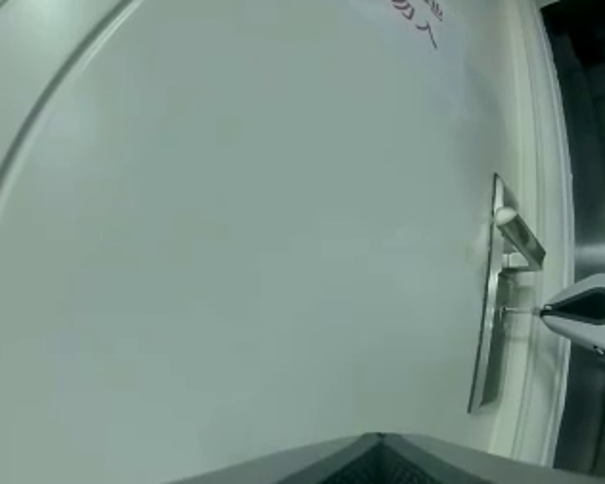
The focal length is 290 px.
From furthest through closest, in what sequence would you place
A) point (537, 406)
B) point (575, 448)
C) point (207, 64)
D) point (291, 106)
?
point (575, 448), point (537, 406), point (291, 106), point (207, 64)

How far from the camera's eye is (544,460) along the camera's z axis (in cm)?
25.2

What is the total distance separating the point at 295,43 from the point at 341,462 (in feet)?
0.879

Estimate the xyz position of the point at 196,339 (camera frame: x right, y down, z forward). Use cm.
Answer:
(-6.0, 5.2, 15.5)

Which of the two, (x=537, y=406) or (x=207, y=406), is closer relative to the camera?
(x=207, y=406)

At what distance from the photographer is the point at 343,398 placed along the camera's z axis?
0.190 m

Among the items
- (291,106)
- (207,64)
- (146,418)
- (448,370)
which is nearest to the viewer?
(146,418)

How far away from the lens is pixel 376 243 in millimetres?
227

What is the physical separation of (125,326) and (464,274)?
30.7 cm

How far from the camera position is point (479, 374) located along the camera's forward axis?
0.886 ft

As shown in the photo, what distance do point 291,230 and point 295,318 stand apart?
0.058 metres

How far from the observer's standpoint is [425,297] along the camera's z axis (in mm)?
248

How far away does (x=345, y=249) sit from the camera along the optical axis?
0.696ft

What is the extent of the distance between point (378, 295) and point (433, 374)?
0.110 m

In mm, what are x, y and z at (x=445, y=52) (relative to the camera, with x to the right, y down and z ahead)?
(173, -264, 332)

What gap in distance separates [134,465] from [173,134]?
0.598 ft

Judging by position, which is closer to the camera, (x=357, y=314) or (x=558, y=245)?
(x=357, y=314)

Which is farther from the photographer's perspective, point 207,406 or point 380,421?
point 380,421

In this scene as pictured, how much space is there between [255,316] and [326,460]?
106mm

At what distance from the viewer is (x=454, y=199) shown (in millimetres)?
292

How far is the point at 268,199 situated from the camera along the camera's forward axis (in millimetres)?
190

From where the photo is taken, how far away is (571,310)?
0.231 m

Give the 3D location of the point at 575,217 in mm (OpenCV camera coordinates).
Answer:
(641, -93, 506)
